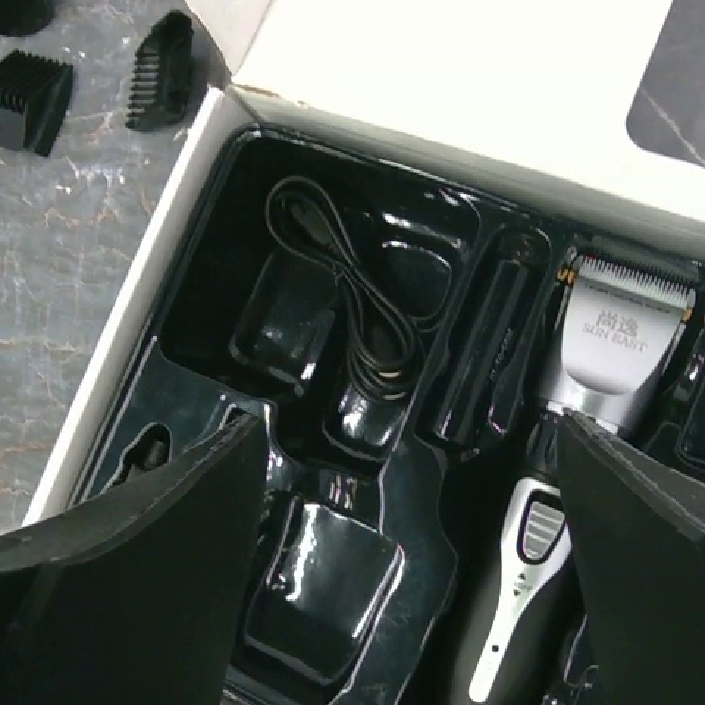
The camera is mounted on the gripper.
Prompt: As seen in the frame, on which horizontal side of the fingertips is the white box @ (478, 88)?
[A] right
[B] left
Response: A

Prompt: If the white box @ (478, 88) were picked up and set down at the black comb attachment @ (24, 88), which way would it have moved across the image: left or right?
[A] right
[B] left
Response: B

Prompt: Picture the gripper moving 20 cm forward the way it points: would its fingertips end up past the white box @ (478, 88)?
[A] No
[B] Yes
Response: B

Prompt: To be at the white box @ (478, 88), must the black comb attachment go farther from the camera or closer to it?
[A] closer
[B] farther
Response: A

